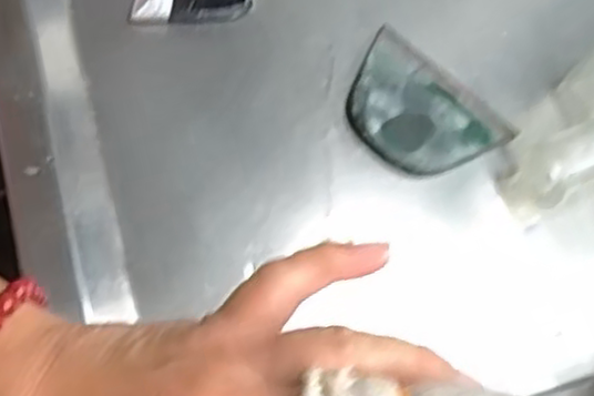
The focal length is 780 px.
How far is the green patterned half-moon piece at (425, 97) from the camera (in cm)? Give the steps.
Edges: (375, 35), (508, 143)
True size ≈ 8.4 cm
Size in the image = sqrt((508 - 375)^2 + (143 - 35)^2) = 171 px
Distance from the camera = focal length * true size / size in the image = 780 * 8.4 / 171 = 38.3 cm
